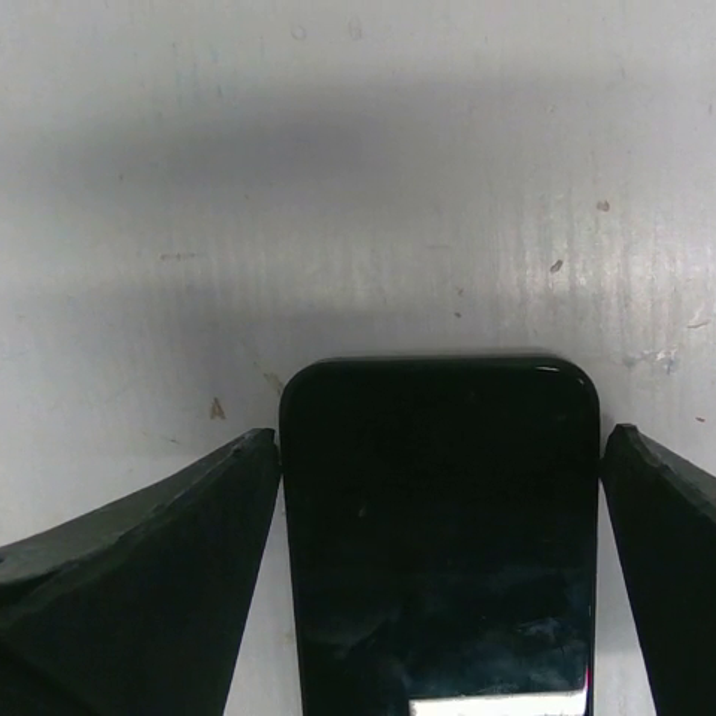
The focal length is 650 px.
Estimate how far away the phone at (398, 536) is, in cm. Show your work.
Actual size ≈ 7.2 cm
Endpoints: (288, 536), (595, 536)
Apparent size = 595 − 288 = 307 px
Distance = focal length × actual size / apparent size = 650 × 7.2 / 307 = 15.2 cm
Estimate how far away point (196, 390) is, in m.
0.155
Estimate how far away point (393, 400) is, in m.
0.146
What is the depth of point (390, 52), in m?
0.144
